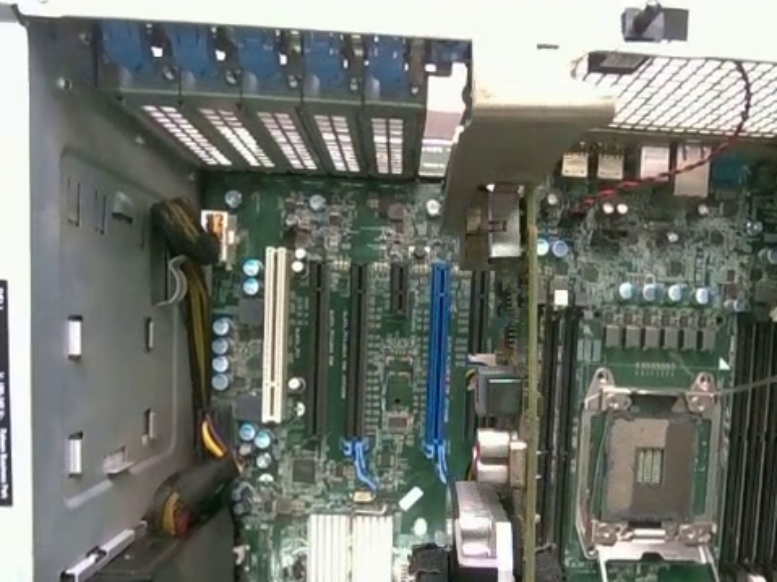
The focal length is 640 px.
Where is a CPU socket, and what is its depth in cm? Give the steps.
Location: (649, 441)
Edge pixels: (643, 556), (652, 387)
Size in the image = sqrt((652 - 643)^2 + (556 - 387)^2) = 169 px
True size: about 8.9 cm
Distance from the camera = focal length * true size / size in the image = 640 * 8.9 / 169 = 33.7 cm
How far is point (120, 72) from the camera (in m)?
0.208
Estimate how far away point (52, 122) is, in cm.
18.6
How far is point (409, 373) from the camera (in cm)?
33.0
